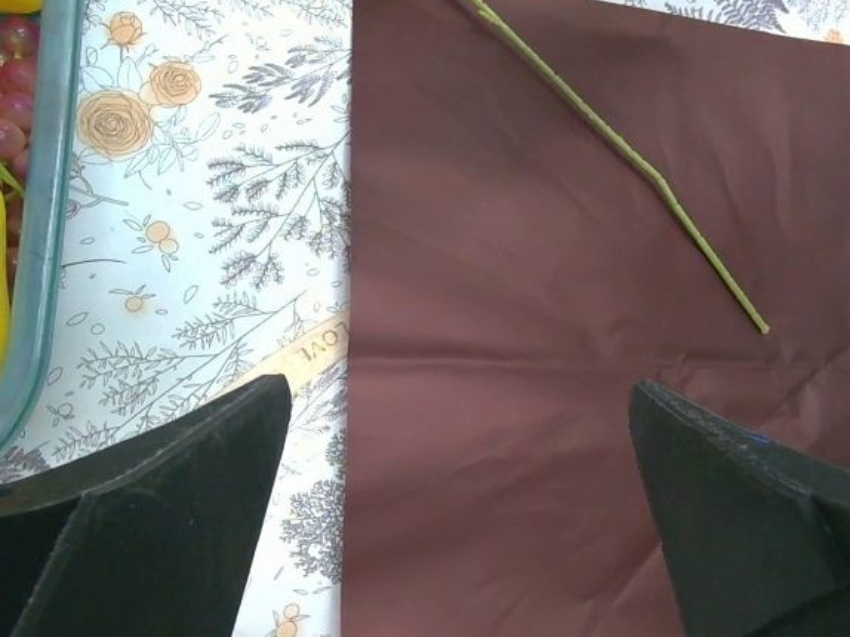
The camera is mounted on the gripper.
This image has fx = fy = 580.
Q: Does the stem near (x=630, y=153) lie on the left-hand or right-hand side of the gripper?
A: Right
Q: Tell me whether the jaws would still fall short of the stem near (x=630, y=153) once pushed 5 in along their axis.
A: Yes
